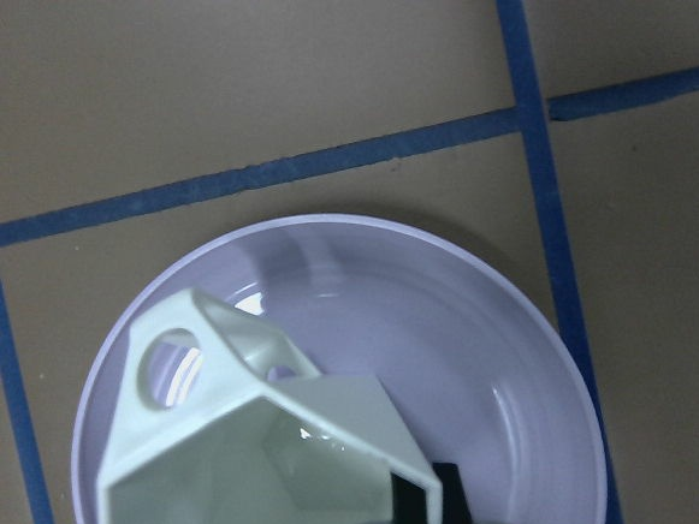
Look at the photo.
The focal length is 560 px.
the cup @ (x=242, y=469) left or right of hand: Left
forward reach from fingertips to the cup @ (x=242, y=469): 2.8 cm
